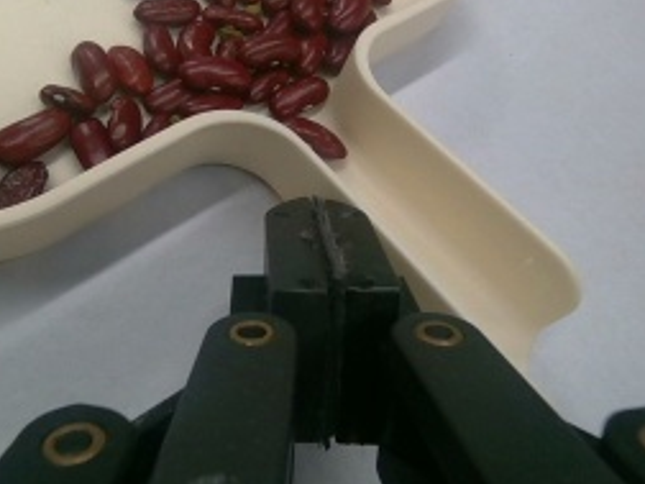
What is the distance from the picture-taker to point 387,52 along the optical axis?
148 millimetres

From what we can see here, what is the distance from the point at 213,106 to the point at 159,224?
31 mm

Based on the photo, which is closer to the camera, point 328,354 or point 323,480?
point 328,354

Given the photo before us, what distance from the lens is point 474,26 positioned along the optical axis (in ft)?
0.55

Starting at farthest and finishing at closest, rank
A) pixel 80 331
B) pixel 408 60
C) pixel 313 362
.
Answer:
pixel 408 60 → pixel 80 331 → pixel 313 362

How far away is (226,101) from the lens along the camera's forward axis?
12.5cm

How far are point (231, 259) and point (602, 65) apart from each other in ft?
0.42

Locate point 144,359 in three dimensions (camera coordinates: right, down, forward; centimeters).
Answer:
(-3.3, 2.2, 9.9)

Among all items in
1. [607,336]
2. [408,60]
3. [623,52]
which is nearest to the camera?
[607,336]

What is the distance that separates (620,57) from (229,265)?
138 millimetres

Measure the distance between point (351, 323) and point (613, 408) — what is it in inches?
2.98

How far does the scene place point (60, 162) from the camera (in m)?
0.11

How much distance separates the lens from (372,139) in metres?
0.12

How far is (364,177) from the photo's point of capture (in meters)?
0.12

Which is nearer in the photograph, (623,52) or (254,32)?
(254,32)

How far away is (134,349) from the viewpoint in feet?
0.33

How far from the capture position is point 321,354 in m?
0.07

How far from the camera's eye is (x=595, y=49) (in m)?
0.17

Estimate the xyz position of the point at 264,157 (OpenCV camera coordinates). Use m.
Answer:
(-0.012, -0.017, 0.108)

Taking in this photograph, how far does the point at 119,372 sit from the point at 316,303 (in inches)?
1.76

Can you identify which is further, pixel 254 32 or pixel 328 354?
pixel 254 32

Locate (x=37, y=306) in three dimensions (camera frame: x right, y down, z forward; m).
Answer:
(-0.053, 0.012, 0.097)

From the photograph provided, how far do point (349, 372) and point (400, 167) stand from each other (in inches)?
2.11
